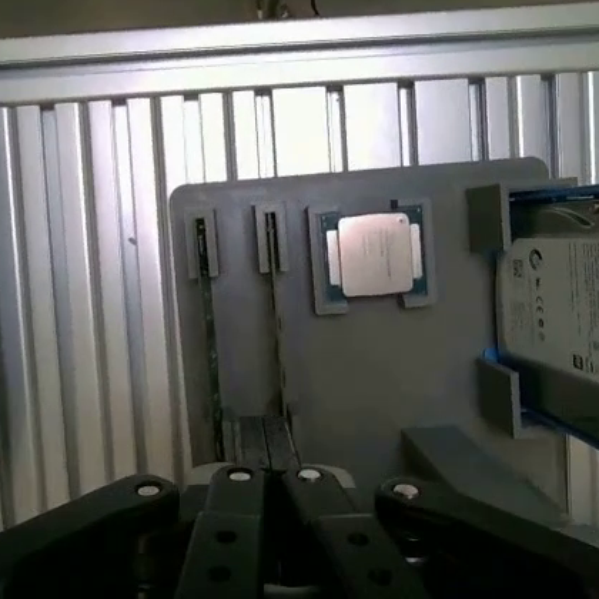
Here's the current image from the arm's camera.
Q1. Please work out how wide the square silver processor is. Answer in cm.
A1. 4.3 cm.

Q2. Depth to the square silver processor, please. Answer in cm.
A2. 29.5 cm.

